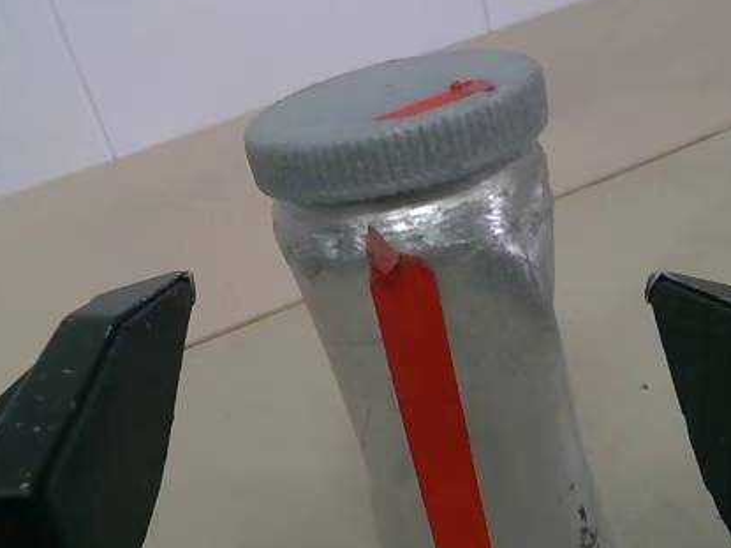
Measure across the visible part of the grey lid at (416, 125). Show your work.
True span ~ 4.4 cm
Edges: (249, 159), (546, 99)
Span in pixels = sqrt((546 - 249)**2 + (159 - 99)**2) = 303 px
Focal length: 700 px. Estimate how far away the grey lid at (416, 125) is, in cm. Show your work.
Distance from the camera = focal length * true span / span in pixels = 700 * 4.4 / 303 = 10.2 cm
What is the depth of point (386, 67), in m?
0.123
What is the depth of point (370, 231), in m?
0.100
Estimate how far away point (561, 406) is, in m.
0.127
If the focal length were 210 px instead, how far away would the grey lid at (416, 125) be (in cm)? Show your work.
Distance from the camera = focal length * true span / span in pixels = 210 * 4.4 / 303 = 3.0 cm
